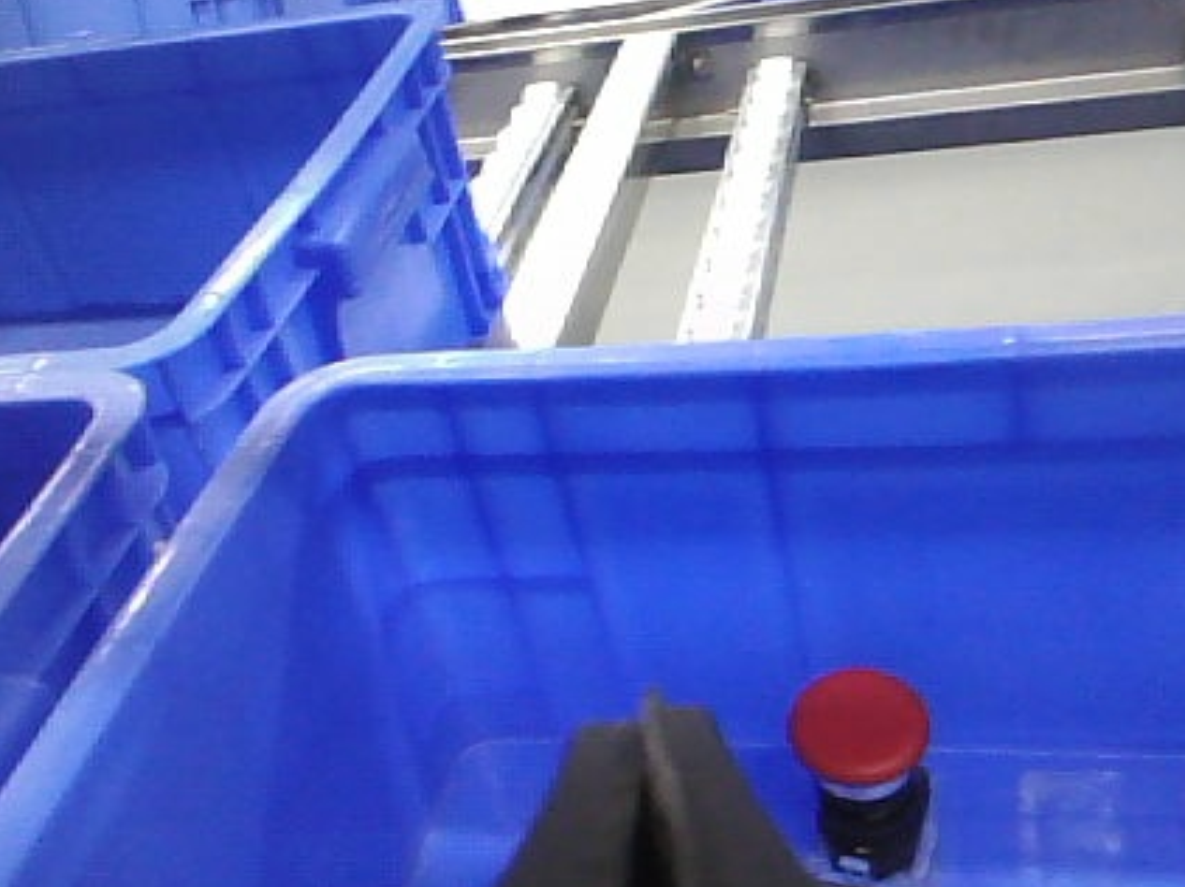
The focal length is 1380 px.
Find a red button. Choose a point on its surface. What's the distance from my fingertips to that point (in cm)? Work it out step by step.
Where the fingertips would meet: at (653, 821), depth ≈ 11.7 cm
Red button: at (860, 725), depth ≈ 38.0 cm
Ahead = object depth − fingertip depth = 38.0 − 11.7 = 26.3 cm
Right of the fingertips ≈ 6.4 cm
Down from the fingertips ≈ 4.6 cm
Straight-line distance = √(ahead² + right² + down²) = √(26.3² + 6.4² + 4.6²) = 27.5 cm
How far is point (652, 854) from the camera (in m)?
0.09
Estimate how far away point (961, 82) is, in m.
1.00
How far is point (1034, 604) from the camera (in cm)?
41.2
